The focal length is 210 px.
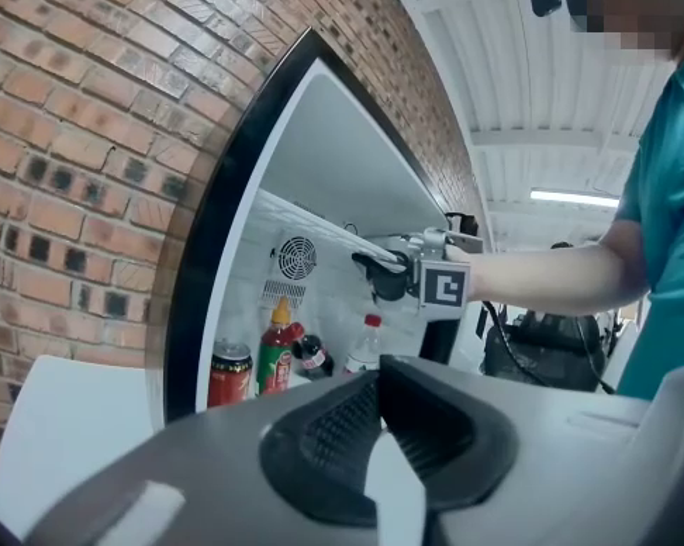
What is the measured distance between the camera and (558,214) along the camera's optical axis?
2174 mm

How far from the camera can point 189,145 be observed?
0.33 metres

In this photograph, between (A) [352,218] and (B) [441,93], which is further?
(B) [441,93]

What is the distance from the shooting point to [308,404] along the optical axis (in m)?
0.07

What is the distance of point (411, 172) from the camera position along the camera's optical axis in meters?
0.25

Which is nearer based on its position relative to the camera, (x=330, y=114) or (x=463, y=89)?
(x=330, y=114)

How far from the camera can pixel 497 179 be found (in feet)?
7.54

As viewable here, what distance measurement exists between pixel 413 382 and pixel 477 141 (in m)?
2.56

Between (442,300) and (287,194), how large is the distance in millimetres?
292

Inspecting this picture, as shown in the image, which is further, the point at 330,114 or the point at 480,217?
the point at 480,217

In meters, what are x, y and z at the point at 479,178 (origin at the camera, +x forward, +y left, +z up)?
(1.966, -1.539, 1.080)

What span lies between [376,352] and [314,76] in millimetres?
427

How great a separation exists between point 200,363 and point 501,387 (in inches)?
6.16

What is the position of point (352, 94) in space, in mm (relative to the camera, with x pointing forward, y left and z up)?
(156, -5, 161)

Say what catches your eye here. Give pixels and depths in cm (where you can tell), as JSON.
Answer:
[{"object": "clear bottle", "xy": [365, 339]}, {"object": "red sauce bottle", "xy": [277, 353], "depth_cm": 32.9}, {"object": "red can", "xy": [230, 373], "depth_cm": 22.2}, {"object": "dark cola bottle", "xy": [311, 356], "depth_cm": 38.6}]

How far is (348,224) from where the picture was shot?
0.47 m

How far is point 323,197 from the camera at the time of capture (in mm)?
372

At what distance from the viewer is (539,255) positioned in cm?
19.4
